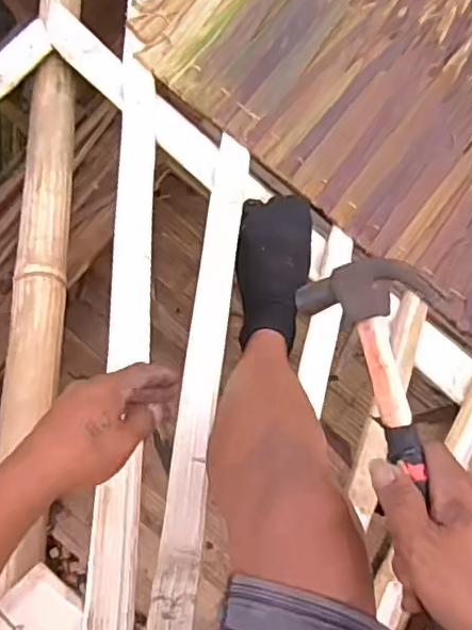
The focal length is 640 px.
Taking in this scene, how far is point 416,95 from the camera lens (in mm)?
957

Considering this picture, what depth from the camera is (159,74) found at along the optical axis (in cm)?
86.8

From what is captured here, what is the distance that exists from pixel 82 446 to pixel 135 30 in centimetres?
66.8

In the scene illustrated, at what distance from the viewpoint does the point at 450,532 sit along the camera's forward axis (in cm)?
35.1

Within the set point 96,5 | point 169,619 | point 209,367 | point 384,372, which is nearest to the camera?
point 384,372

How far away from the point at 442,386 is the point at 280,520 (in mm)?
444

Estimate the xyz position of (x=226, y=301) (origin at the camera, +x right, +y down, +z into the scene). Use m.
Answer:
(-0.011, -0.017, 0.737)

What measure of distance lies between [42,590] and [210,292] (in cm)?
35.0

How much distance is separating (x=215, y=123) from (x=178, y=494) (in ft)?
1.628

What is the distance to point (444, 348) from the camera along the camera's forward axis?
0.824 metres

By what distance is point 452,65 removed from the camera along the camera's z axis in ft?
3.315

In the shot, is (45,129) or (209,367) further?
(45,129)

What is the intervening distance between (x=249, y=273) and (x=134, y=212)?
0.525 feet

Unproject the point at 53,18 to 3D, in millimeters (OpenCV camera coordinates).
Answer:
(-253, -413, 886)

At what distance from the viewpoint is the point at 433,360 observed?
2.656 feet

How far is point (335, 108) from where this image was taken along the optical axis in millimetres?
904

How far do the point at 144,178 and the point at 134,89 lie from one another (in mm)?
154

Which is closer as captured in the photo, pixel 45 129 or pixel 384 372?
pixel 384 372

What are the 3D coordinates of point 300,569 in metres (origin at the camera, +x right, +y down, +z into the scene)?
(0.041, 0.162, 0.412)

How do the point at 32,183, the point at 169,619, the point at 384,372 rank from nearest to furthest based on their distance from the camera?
the point at 384,372
the point at 169,619
the point at 32,183

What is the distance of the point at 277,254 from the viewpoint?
0.790 meters

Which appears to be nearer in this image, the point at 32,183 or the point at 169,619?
the point at 169,619

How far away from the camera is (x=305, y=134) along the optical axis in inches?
34.61
